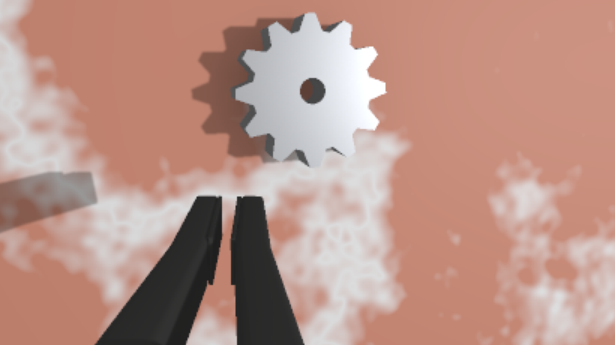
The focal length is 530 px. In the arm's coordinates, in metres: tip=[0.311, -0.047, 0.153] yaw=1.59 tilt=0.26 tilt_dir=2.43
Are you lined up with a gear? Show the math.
Gear: pixel (329, 96)
Going straight down, the gripper lands at: (214, 174)
Gap right in the picture ≈ 0.036 m
Gap up in the picture ≈ 0.028 m
Picture right, in the arm's axes = (cos(yaw), sin(yaw)) = (cos(1.59), sin(1.59)) = (-0.019, 1.000)
Picture up, in the arm's axes = (-sin(yaw), cos(yaw)) = (-1.000, -0.019)
Move = gap right * picture right + gap up * picture up = 0.036 * (-0.019, 1.000) + 0.028 * (-1.000, -0.019) = (-0.029, 0.035) m
Goal = tip + move = (0.311, -0.047) + (-0.029, 0.035) = (0.282, -0.012) m
Distance to move = sqrt((-0.029)^2 + 0.035^2) = 0.045 m
Lined up (within 0.02 m)? 0.045 >= 0.02, so no
